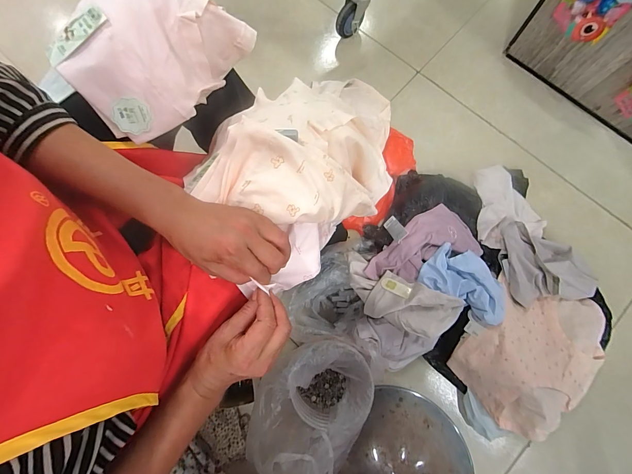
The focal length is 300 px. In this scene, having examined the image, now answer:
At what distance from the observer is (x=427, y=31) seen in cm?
96.8

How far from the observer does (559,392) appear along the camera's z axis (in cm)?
62.4

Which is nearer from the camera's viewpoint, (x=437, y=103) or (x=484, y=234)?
(x=484, y=234)

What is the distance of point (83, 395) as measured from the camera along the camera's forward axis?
206mm

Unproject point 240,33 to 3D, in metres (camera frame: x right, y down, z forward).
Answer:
(-0.117, -0.317, 0.474)

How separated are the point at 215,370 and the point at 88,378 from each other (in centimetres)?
11.9

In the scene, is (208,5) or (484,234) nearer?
(208,5)

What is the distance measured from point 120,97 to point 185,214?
23.7 cm

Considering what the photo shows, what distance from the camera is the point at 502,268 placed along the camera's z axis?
717 mm

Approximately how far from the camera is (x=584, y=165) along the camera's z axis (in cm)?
84.7

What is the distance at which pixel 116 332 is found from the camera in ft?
0.78

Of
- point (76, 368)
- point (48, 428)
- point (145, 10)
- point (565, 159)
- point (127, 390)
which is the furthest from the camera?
point (565, 159)

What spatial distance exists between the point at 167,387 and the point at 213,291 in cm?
11.0

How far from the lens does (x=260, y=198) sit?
0.34 m

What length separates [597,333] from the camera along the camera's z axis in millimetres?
641

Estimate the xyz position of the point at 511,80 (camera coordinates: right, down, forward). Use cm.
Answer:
(59.5, -47.8, 92.6)

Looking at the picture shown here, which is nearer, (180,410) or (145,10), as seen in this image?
(180,410)

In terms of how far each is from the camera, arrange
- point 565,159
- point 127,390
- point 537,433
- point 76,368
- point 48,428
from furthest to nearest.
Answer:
point 565,159, point 537,433, point 127,390, point 76,368, point 48,428

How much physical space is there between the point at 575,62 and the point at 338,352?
976 mm

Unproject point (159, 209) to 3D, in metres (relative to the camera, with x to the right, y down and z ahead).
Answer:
(-0.155, -0.027, 0.300)

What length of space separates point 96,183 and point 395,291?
0.55 m

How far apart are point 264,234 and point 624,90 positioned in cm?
99.9

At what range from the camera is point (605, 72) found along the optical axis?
0.78 meters
